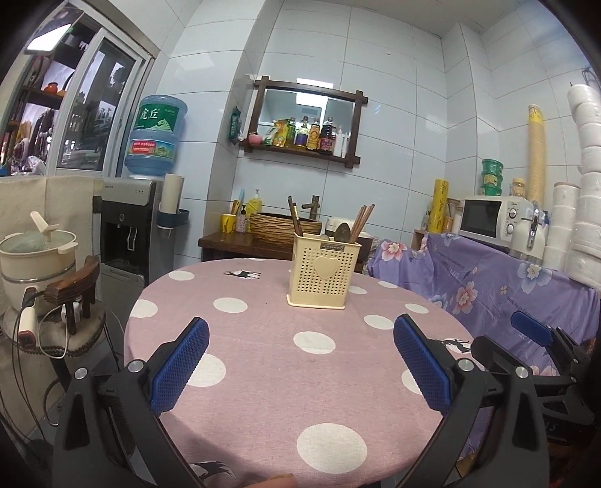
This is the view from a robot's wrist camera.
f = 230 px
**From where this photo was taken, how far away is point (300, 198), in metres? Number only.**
1.460

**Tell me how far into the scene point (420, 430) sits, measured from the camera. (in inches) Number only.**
7.2

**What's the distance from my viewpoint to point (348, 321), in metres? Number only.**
0.462

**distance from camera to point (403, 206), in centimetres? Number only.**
148.0

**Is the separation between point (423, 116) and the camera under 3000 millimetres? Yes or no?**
Yes.

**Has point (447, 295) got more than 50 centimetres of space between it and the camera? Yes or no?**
Yes.

